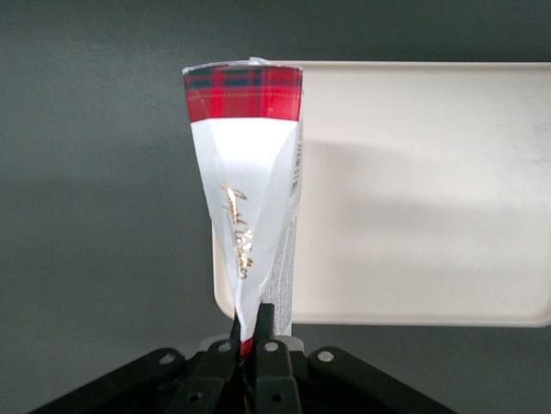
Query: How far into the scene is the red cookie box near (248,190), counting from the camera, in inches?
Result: The camera is separated from the red cookie box near (248,190) by 4.8 inches.
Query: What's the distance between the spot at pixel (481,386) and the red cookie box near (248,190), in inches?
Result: The actual distance between the spot at pixel (481,386) and the red cookie box near (248,190) is close to 16.4 inches.
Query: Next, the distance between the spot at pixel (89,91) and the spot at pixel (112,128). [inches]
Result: The real-world distance between the spot at pixel (89,91) and the spot at pixel (112,128) is approximately 1.6 inches.
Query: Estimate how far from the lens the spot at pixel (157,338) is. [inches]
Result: The z-distance from the camera to the spot at pixel (157,338) is 15.0 inches.
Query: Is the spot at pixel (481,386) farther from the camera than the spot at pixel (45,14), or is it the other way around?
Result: Between the spot at pixel (481,386) and the spot at pixel (45,14), the one lying at greater depth is the spot at pixel (481,386).
